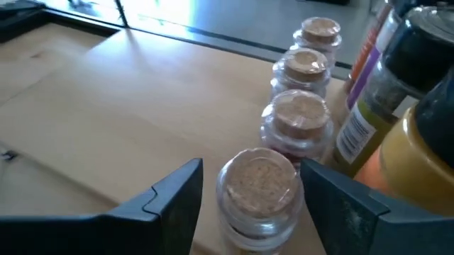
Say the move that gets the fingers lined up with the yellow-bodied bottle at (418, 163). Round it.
Right by 0.05 m; up by 0.02 m.
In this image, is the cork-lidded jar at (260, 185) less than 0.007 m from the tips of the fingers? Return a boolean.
False
